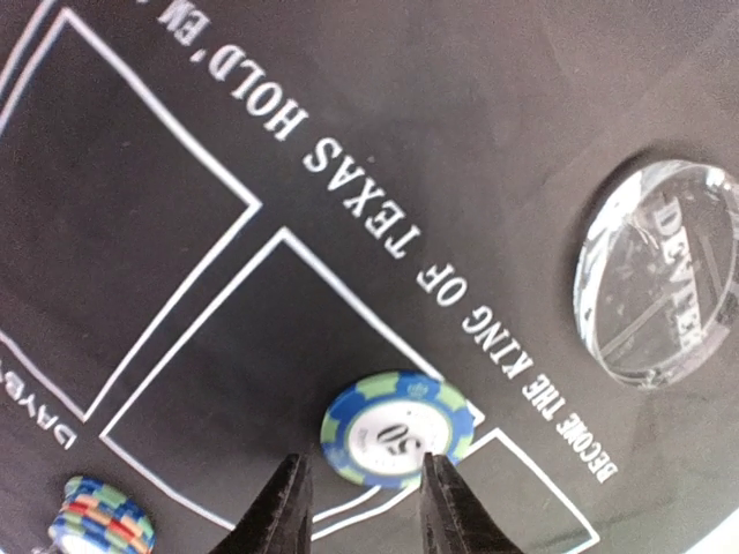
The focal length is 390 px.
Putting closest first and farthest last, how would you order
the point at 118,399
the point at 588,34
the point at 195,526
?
1. the point at 588,34
2. the point at 118,399
3. the point at 195,526

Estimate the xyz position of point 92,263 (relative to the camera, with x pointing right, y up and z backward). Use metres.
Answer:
(-0.067, 0.002, -0.080)

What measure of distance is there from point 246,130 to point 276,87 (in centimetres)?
1.0

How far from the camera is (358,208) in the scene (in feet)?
0.252

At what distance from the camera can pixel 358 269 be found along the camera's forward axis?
3.20 inches

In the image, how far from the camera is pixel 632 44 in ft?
0.208

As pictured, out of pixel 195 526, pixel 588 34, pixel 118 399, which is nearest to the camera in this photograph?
pixel 588 34

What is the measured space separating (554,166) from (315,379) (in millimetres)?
72

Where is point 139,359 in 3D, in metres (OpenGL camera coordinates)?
(-0.059, -0.023, -0.089)

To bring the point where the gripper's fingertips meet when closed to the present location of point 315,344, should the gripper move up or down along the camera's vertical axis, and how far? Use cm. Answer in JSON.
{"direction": "up", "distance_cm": 3.5}

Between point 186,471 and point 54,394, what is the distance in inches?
1.98

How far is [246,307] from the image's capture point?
0.084 meters

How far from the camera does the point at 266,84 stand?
0.068m

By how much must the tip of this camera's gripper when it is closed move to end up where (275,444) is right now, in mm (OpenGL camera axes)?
(-25, 5, -5)

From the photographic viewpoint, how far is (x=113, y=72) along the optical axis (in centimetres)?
6.5

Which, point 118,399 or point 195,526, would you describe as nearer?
point 118,399

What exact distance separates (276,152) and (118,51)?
0.044 m

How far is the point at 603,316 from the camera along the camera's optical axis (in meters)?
0.083

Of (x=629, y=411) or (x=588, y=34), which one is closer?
(x=588, y=34)

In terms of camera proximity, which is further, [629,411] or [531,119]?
[629,411]

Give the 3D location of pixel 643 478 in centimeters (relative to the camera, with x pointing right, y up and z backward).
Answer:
(9.6, -7.1, -10.0)

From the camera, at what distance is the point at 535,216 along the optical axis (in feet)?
0.254

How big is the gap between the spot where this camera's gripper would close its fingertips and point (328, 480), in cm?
1.7

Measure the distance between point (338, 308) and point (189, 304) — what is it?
1.36 inches

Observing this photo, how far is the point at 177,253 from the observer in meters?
0.080

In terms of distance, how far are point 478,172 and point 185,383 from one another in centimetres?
8.6

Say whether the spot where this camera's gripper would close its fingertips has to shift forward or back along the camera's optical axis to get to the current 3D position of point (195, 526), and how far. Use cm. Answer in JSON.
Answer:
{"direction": "forward", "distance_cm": 2.1}
